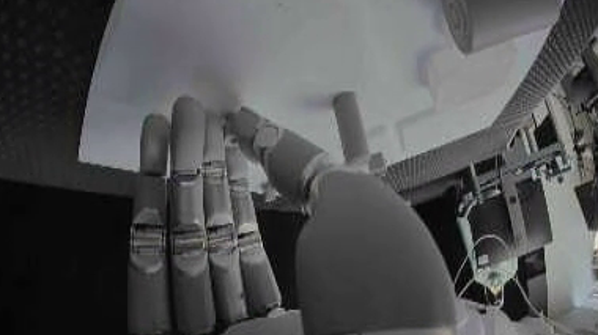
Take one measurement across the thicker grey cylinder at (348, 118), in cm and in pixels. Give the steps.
Real span ≈ 3.8 cm
Edges: (343, 92), (357, 159)
Span in the image = √((357 − 343)² + (159 − 92)²) = 68 px
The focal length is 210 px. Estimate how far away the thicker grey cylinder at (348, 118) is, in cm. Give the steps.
Distance from the camera = focal length × real span ÷ span in the image = 210 × 3.8 ÷ 68 = 11.7 cm
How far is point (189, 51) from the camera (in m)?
0.09
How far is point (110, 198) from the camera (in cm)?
22.4
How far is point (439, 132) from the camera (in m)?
0.24
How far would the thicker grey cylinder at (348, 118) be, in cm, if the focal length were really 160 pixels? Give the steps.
Distance from the camera = focal length × real span ÷ span in the image = 160 × 3.8 ÷ 68 = 8.9 cm
